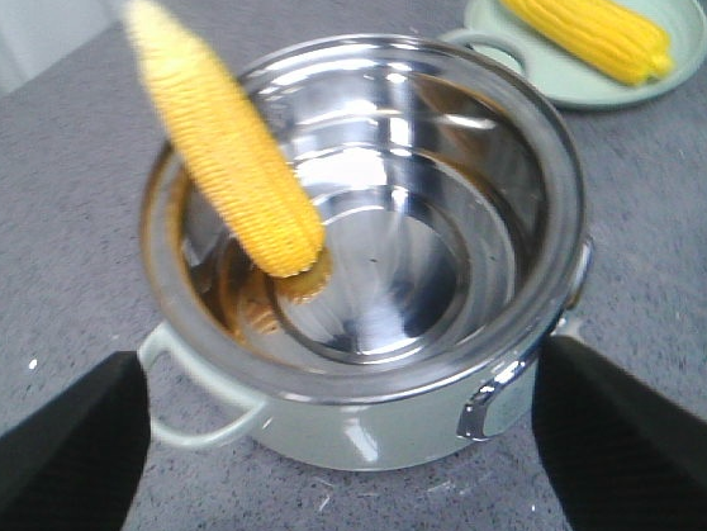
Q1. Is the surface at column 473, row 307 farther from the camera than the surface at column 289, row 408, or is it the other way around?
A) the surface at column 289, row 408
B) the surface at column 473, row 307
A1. B

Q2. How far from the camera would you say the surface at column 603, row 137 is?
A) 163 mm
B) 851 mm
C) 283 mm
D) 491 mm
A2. D

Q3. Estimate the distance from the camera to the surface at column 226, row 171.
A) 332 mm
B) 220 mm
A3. A

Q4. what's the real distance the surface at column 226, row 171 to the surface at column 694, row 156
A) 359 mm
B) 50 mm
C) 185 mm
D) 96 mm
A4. A

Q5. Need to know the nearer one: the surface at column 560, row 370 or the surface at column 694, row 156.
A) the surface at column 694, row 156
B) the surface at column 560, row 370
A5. B

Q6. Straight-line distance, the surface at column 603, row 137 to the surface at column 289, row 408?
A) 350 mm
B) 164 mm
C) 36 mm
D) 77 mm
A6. A

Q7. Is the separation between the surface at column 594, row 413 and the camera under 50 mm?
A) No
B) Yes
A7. A

